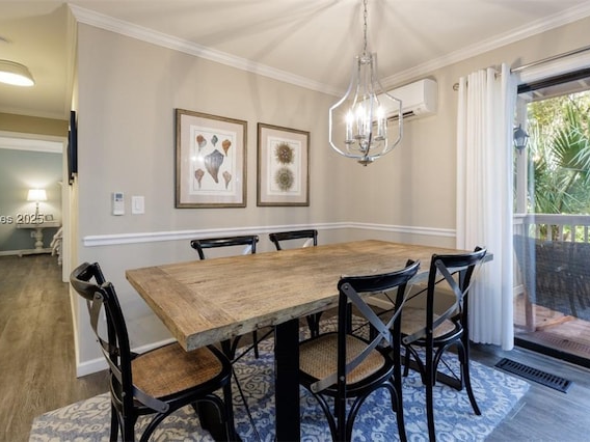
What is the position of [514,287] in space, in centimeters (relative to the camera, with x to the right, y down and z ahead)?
(179, 55, 259)

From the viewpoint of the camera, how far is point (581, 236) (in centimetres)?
233

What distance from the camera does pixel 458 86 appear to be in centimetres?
276

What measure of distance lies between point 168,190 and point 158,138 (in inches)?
16.4

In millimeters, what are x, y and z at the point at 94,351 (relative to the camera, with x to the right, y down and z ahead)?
(-1436, 931, 2265)

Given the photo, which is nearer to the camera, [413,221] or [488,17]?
[488,17]

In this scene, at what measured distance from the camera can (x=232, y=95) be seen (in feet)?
9.61

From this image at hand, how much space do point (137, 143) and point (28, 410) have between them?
182 cm

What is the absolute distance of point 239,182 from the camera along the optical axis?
300 centimetres

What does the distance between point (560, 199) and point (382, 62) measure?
191 cm

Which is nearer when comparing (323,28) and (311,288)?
(311,288)

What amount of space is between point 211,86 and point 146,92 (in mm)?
563

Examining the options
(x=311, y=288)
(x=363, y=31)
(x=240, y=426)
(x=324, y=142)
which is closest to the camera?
(x=311, y=288)

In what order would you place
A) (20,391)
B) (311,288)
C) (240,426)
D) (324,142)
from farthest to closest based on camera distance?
1. (324,142)
2. (20,391)
3. (240,426)
4. (311,288)

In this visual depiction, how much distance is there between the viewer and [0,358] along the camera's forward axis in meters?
2.43

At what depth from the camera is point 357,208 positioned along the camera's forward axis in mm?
3807

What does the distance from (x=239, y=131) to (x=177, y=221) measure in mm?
1015

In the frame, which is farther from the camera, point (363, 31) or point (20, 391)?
point (363, 31)

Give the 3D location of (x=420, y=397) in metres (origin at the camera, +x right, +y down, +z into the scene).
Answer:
(0.76, 1.08, 1.93)

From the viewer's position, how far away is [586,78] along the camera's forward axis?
88.7 inches

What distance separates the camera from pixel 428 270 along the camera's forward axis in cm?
171

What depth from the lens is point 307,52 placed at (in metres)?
2.82

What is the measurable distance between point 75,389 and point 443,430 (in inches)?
87.4
